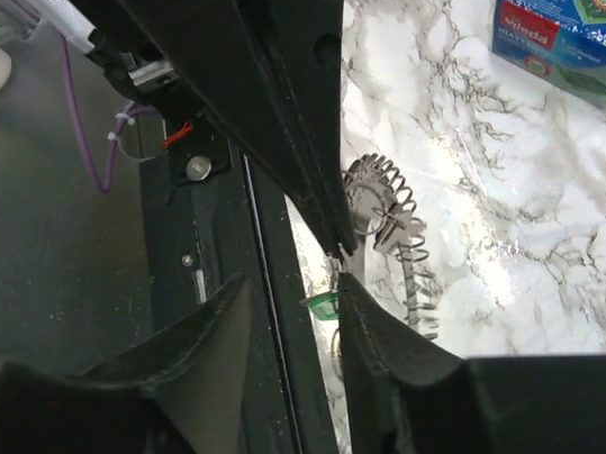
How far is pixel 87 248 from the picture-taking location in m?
0.51

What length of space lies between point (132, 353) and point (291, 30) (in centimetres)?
7.9

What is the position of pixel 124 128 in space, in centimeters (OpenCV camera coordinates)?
(-22.0, -12.1, 54.4)

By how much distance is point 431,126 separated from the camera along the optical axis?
416mm

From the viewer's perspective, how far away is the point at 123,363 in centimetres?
7.7

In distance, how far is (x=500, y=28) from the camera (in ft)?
1.23

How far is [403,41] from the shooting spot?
45.2cm

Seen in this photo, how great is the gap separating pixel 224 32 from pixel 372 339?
0.07 metres

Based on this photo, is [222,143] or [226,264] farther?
[222,143]

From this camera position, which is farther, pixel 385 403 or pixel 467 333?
pixel 467 333

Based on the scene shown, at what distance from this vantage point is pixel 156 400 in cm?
6.0

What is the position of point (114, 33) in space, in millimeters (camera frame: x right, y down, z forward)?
(-48, -49, 112)

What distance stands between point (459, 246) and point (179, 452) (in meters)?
0.34

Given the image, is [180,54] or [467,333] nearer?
[180,54]

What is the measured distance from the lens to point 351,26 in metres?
0.48

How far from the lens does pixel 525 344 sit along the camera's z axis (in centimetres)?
33.9

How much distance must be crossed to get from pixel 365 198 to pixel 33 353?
0.47 metres

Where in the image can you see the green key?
(320, 307)
